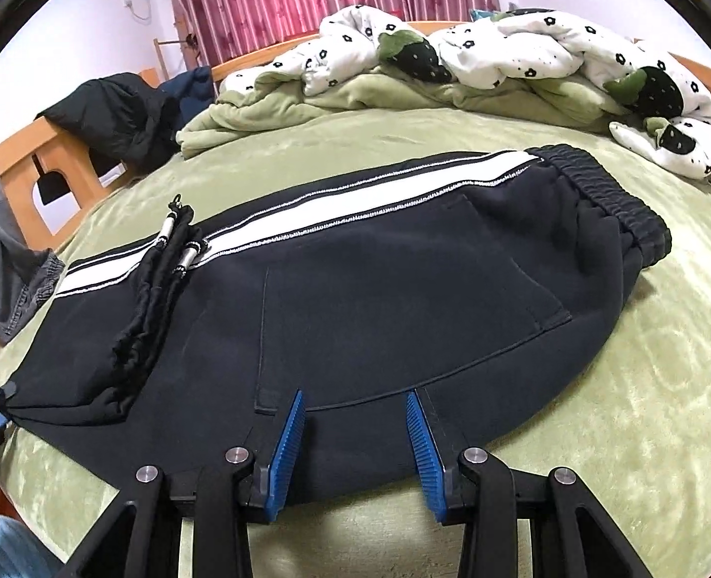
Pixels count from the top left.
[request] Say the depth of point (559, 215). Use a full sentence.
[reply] The camera depth at point (559, 215) is 178 millimeters.
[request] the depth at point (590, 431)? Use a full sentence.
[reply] The range from the camera to point (590, 431) is 107 millimeters.
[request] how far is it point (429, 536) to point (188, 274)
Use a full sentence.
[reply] Measured in 3D, the distance from point (429, 536) to point (188, 274) is 254 millimeters.
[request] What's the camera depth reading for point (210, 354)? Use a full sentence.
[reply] Point (210, 354) has a depth from the camera of 166 millimeters.
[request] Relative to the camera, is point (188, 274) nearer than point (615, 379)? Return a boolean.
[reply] False
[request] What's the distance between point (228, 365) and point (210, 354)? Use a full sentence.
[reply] The straight-line distance between point (228, 365) and point (210, 354) is 19 millimeters.
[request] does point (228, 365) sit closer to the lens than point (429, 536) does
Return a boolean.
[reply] False
